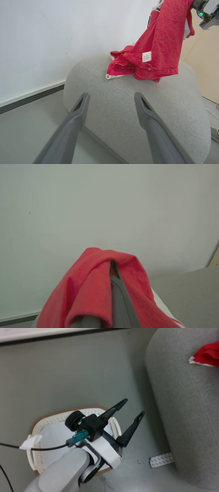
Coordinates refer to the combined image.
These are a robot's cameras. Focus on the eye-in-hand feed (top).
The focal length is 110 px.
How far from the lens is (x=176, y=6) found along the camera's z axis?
0.26 m

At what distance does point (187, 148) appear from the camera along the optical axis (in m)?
0.28

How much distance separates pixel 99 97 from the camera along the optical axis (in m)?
0.37

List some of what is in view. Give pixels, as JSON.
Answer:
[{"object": "grey seat", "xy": [134, 114]}]

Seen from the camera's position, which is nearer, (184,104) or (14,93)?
(184,104)

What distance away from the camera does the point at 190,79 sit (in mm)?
557

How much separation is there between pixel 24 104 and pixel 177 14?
2.347 feet

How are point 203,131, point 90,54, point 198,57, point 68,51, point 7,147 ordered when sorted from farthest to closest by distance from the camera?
1. point 198,57
2. point 90,54
3. point 68,51
4. point 7,147
5. point 203,131

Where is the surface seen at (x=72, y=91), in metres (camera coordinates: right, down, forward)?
(-0.144, 0.039, 0.433)

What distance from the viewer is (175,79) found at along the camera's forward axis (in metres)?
0.47

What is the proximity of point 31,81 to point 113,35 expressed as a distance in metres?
0.67

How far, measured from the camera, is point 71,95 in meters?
0.44

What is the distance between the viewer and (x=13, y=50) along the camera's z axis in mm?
395

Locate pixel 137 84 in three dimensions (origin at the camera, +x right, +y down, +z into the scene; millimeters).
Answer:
(91, 10, 371)

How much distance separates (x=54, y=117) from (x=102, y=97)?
32.7 centimetres

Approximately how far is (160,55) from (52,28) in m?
0.46

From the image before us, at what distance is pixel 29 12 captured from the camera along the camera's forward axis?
0.38 m

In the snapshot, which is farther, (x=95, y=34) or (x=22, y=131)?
(x=95, y=34)
